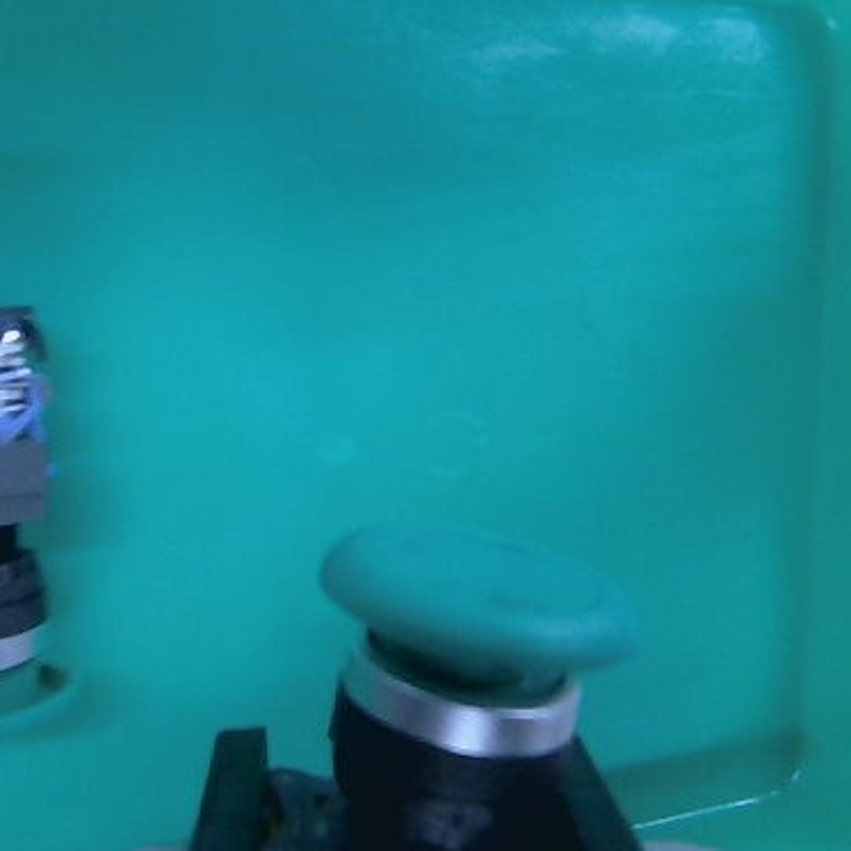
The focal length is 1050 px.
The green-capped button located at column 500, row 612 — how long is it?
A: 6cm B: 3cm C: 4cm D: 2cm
C: 4cm
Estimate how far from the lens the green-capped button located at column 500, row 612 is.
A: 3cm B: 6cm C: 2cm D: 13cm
D: 13cm
